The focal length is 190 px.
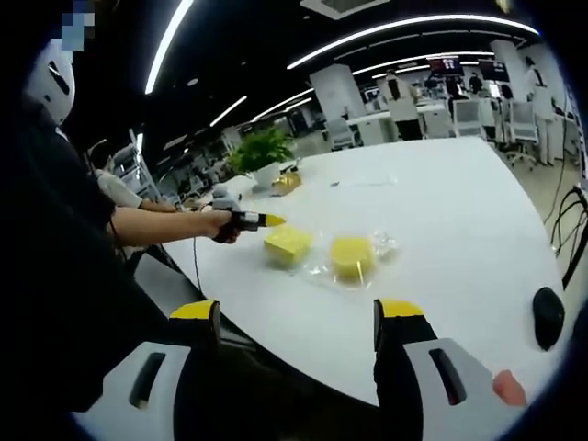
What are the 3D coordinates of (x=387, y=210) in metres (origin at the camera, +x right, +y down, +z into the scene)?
(0.234, -0.019, 0.457)

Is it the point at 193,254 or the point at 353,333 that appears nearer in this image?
the point at 353,333

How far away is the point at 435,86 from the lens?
11.088 feet

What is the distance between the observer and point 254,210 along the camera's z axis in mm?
856

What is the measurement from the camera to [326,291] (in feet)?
1.063

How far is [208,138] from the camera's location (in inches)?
191.65

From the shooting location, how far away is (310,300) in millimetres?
319

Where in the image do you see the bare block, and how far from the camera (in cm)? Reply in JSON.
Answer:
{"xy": [287, 243], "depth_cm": 43.2}

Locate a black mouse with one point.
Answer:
(548, 317)

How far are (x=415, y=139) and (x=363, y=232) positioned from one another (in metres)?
2.603

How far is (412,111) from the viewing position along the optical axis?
77.33 inches

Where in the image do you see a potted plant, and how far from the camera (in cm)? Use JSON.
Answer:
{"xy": [262, 148], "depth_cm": 93.7}

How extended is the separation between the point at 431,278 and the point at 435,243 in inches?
3.47

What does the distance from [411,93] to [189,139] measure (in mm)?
5392

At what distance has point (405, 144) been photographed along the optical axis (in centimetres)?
88.4

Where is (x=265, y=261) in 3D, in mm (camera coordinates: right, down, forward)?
(-77, 110, 482)

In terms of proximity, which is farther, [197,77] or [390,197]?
[197,77]

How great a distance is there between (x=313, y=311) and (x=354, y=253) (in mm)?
123

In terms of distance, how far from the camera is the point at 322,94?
189.55 inches

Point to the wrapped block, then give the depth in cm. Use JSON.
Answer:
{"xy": [350, 255], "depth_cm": 32.5}

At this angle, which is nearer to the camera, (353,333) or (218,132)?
(353,333)
